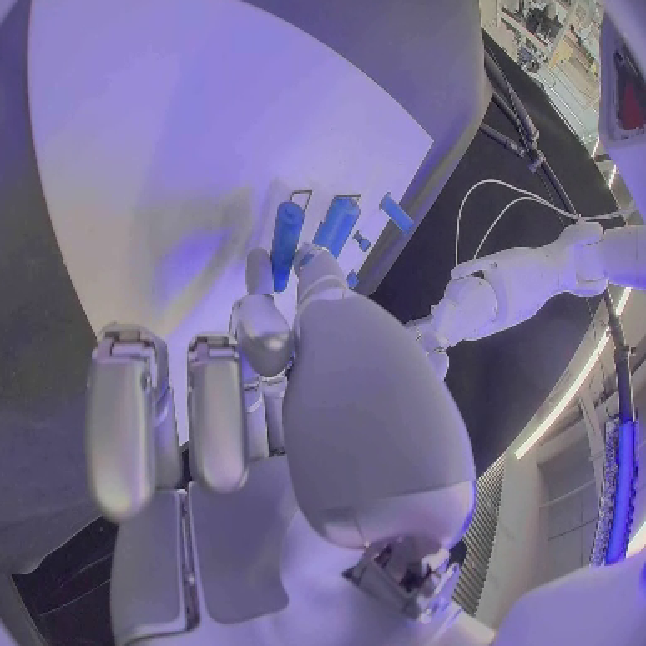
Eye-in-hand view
point (479, 211) camera range = 59 cm
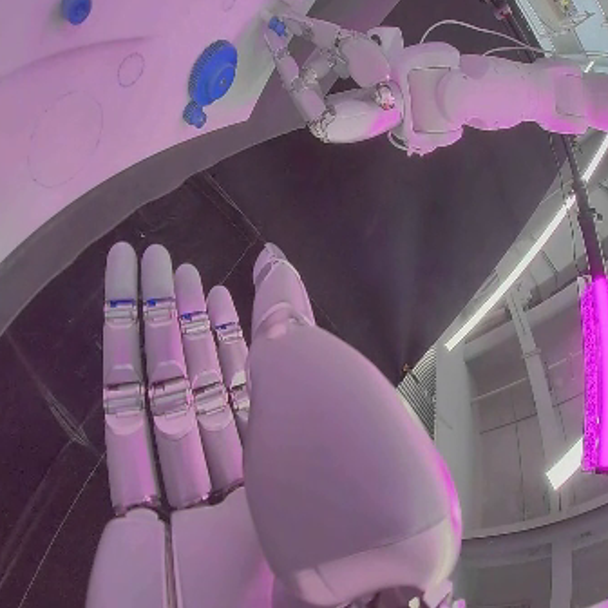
point (469, 172) camera range = 80 cm
